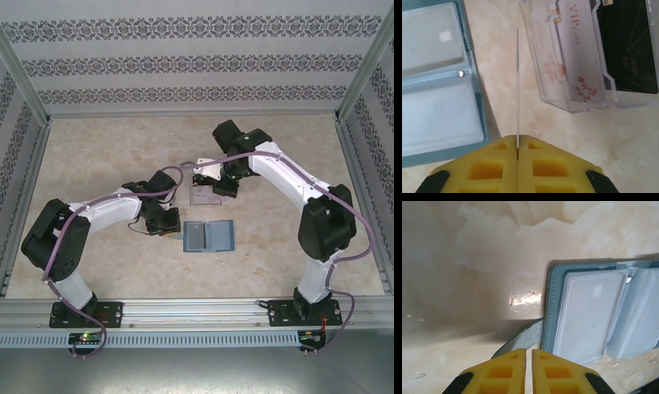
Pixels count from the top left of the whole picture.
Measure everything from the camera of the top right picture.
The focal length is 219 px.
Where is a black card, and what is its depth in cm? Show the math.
Location: (628, 35)
Endpoints: (601, 39), (649, 33)
Size in the image = sqrt((649 - 601)^2 + (39 - 33)^2) = 48 px
Real size: about 3.3 cm
Depth = focal length * real size / size in the image = 219 * 3.3 / 48 = 15.1 cm
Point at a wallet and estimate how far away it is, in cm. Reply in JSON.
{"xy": [423, 40], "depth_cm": 20.3}
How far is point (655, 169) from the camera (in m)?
0.229
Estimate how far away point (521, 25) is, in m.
0.210
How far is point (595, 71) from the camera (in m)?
0.169
